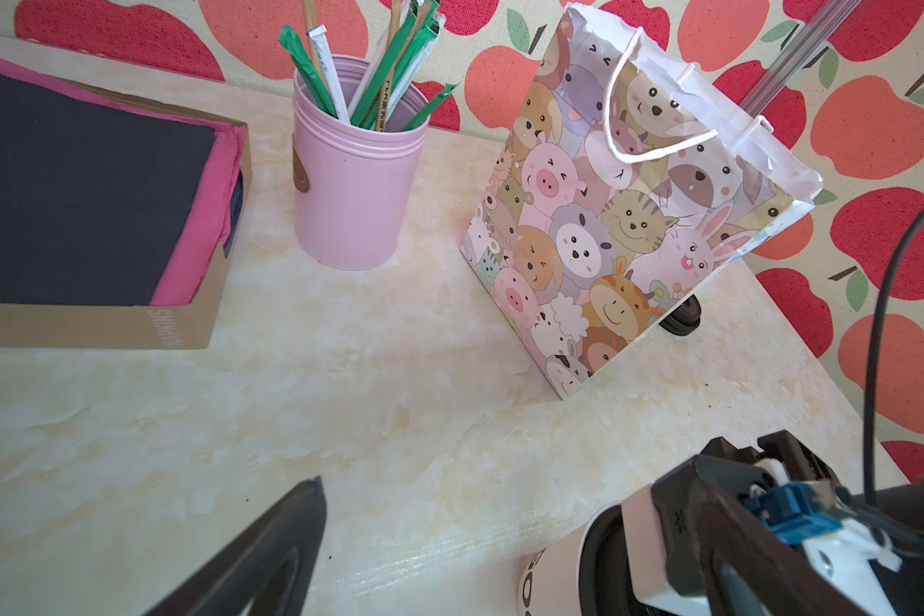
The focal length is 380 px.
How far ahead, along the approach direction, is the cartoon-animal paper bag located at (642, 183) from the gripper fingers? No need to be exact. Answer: 22 centimeters in the pointing direction.
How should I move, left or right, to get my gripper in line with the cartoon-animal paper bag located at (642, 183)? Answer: Pretty sure it's right.
